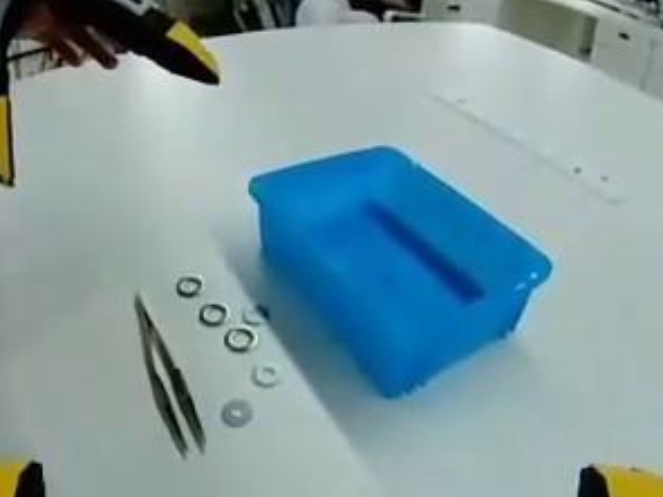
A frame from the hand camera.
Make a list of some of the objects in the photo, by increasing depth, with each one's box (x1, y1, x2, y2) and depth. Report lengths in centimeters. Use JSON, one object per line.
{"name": "metal washer", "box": [222, 398, 253, 428], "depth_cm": 23.2}
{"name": "metal tweezers", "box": [134, 296, 206, 457], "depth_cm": 26.3}
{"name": "metal washer", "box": [224, 325, 258, 354], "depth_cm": 27.2}
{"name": "blue plastic bin", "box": [249, 148, 553, 396], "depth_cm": 31.7}
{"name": "white cabinet", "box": [589, 20, 652, 87], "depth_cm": 206.7}

